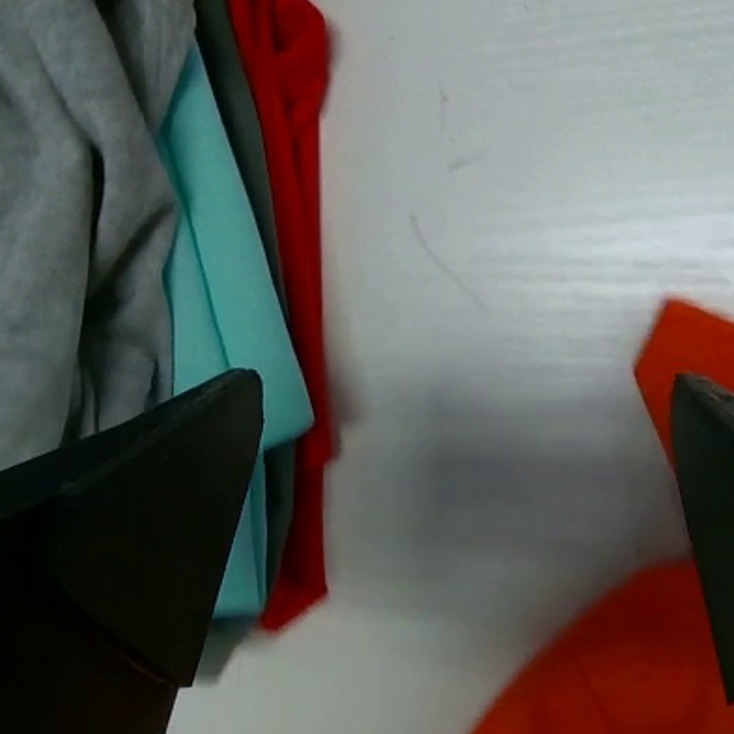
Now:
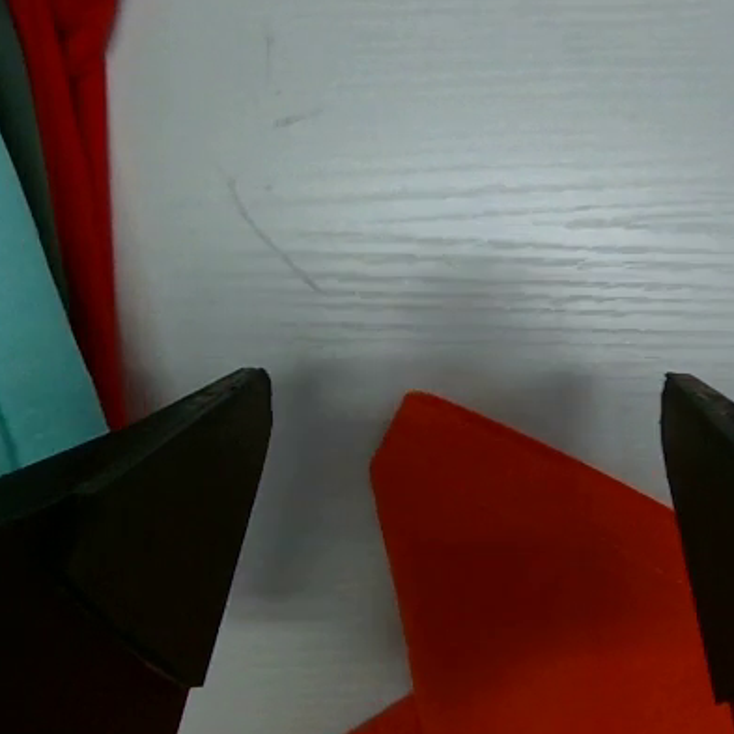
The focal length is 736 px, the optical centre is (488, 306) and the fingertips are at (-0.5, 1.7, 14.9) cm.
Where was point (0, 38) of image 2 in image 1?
[245, 113]
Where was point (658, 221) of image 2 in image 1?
out of view
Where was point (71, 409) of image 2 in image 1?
[290, 397]
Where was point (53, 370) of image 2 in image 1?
[274, 365]
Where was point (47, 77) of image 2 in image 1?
[276, 140]
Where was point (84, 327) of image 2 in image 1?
[299, 335]
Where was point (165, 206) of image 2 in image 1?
[361, 239]
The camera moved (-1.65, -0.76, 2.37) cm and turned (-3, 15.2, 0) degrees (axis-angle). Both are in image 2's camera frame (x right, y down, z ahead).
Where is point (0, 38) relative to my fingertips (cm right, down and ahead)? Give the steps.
Same point in image 1: (245, 113)
Lens distortion: small
Corrected for the turn = (245, 113) rotated by (3, -15.2, 0) degrees = (-5, 41)
Parallax in x = -5 - 0 = -5 px, too small to triangulate
Depth ~ 16.4 cm
Right of the camera ~ -11.0 cm
Down from the camera ~ -6.1 cm
From the fingertips = (right, down, depth) - fingertips = (-11.0, -6.1, 16.4) - (-0.5, 1.7, 14.9) = (-10.5, -7.8, 1.5) cm
Between the fingers? no
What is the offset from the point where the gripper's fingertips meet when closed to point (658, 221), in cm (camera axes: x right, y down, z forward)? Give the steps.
Same point in image 1: out of view, so can't triangulate
Depth ~ 20.3 cm
Right of the camera = (x - centre x) * depth / focal length = (658 - 488) * 20.3 / 736 = 4.7 cm
Down from the camera = (y - centre y) * depth / focal length = (221 - 306) * 20.3 / 736 = -2.3 cm
From the fingertips = (right, down, depth) - fingertips = (4.7, -2.3, 20.3) - (-0.5, 1.7, 14.9) = (5.2, -4.0, 5.4) cm
Between the fingers? no
